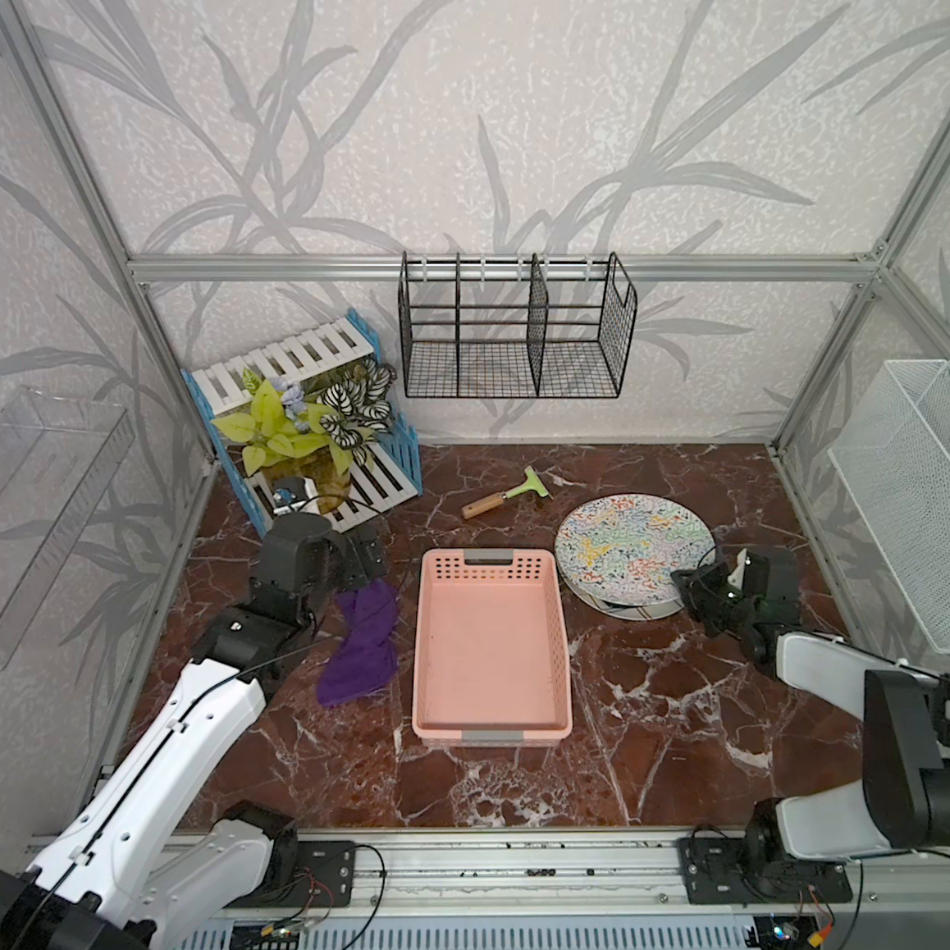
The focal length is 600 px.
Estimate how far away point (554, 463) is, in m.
1.21
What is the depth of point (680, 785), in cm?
82.3
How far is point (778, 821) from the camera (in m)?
0.65
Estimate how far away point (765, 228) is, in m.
0.94
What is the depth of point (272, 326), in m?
1.07
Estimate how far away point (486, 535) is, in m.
1.09
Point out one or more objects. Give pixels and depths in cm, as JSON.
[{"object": "black wire basket", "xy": [468, 327], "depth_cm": 106.2}, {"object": "blue white slatted crate", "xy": [212, 386], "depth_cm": 92.6}]
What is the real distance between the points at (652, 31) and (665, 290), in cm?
37.6
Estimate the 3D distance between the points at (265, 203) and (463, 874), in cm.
97.3
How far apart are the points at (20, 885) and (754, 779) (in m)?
0.82
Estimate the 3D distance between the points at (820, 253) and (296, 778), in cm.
112.1
